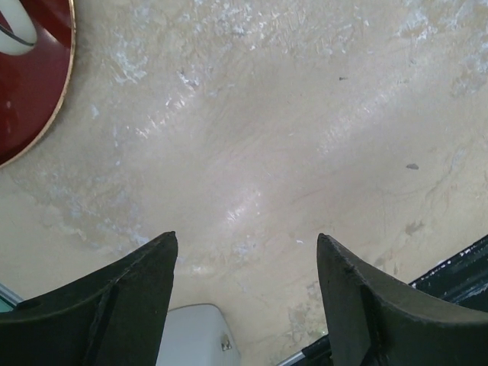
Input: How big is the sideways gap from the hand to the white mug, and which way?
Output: Left: 6 in
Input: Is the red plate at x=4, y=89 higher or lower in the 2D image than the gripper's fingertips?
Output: Higher
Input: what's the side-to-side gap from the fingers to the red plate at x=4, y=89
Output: Left: 8 in
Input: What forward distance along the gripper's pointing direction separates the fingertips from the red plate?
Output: 7 in
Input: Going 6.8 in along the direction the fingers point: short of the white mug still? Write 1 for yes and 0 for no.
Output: 0
